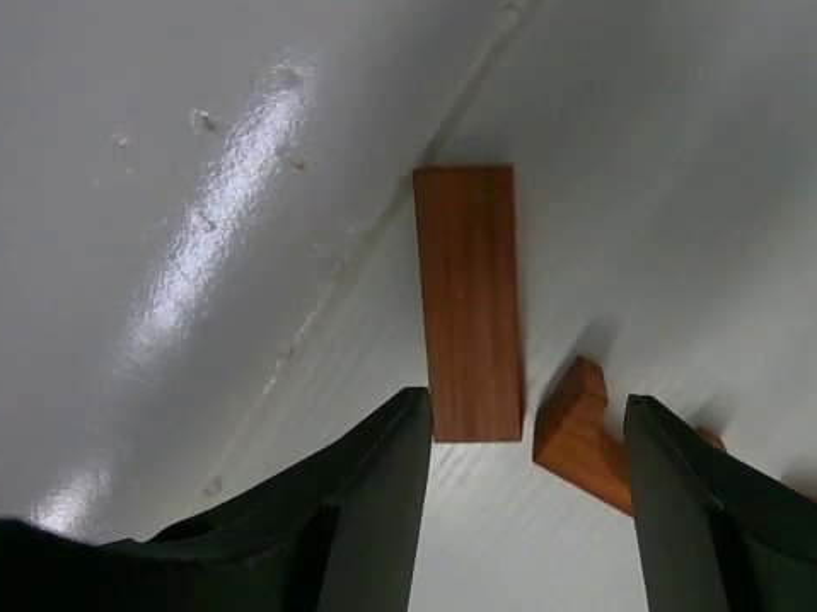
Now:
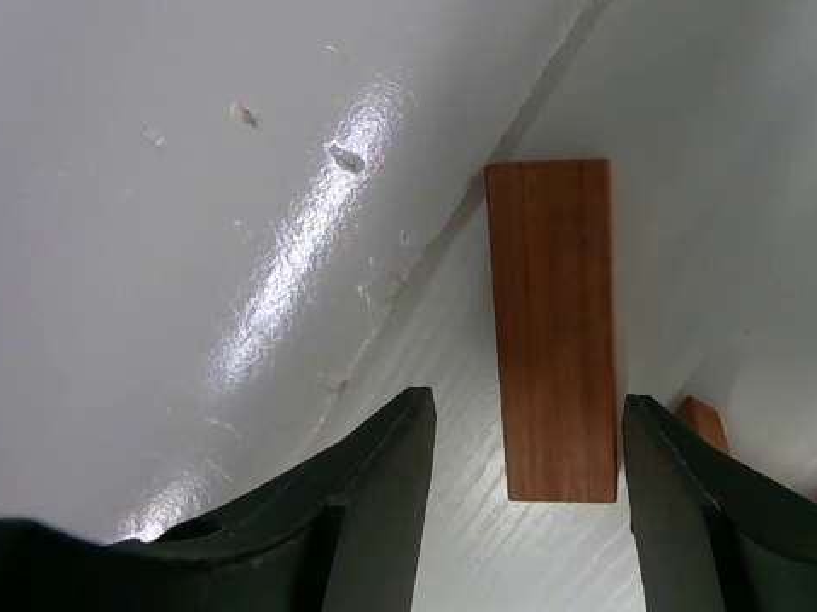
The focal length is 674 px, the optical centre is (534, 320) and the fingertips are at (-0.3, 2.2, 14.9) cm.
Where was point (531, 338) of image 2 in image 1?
[451, 309]
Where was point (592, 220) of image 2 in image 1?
[500, 214]
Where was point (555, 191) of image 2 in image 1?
[470, 191]
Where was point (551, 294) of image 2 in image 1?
[467, 273]
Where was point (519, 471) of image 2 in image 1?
[443, 418]
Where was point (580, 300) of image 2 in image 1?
[491, 279]
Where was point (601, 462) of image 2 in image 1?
[508, 408]
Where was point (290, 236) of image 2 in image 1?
[245, 226]
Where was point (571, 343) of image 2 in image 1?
[484, 313]
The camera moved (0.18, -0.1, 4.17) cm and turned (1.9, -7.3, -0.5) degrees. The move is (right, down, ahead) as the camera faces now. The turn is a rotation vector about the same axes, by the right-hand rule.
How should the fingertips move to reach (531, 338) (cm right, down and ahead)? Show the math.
Match in image 1: (451, 309)
Lens distortion: small
With the camera's turn undone = (451, 309) rotated by (-1.9, 7.3, 0.5) degrees = (537, 331)
Parallax in y = 331 - 338 = -7 px, too small to triangulate
Depth by eye ~ 16.7 cm
Right of the camera = (x - centre x) * depth / focal length = (531 - 534) * 16.7 / 674 = -0.1 cm
Down from the camera = (y - centre y) * depth / focal length = (338 - 320) * 16.7 / 674 = 0.4 cm
Offset = (right, down, depth) - fingertips = (-0.1, 0.4, 16.7) - (-0.3, 2.2, 14.9) = (0.2, -1.8, 1.8) cm
Would closing now pinch that exact spot? no
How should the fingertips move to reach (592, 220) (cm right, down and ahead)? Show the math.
Match in image 1: (500, 214)
Lens distortion: small
With the camera's turn undone = (500, 214) rotated by (-1.9, 7.3, 0.5) degrees = (587, 237)
Parallax in y = 237 - 220 = 17 px
Pixels from centre = 237 - 320 = -83 px
Depth = (focal length * move down - pixels from centre * move ahead) / parallax = (674 * (-0.1) - (-83) * 4.17) / 17 = (-67.4 - (-346.11)) / 17 = 278.71 / 17 = 16.4 cm
Right of the camera = (x - centre x) * depth / focal length = (592 - 534) * 16.4 / 674 = 1.4 cm
Down from the camera = (y - centre y) * depth / focal length = (220 - 320) * 16.4 / 674 = -2.4 cm
Offset = (right, down, depth) - fingertips = (1.4, -2.4, 16.4) - (-0.3, 2.2, 14.9) = (1.7, -4.6, 1.5) cm
Would closing now pinch that exact spot? no
